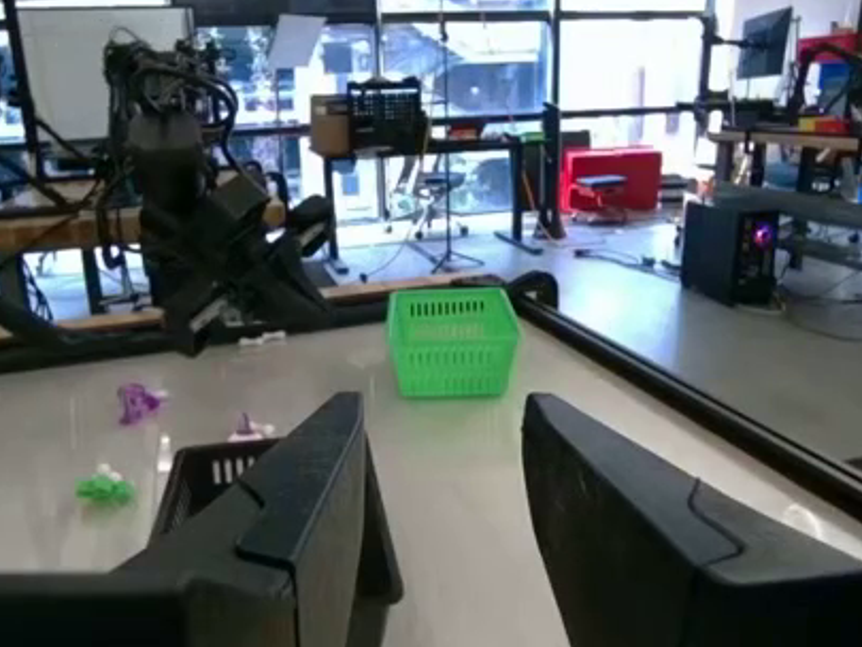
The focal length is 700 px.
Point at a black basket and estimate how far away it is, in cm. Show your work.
Location: (386, 115)
Opposite edges: (350, 117), (422, 113)
Size in the image = √((422 - 350)² + (117 - 113)²) = 72 px
Physical size ≈ 38.1 cm
Distance from the camera = focal length · physical size / size in the image = 700 · 38.1 / 72 = 370.4 cm
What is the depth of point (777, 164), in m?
3.386
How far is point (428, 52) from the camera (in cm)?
394.2
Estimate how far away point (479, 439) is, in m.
0.495
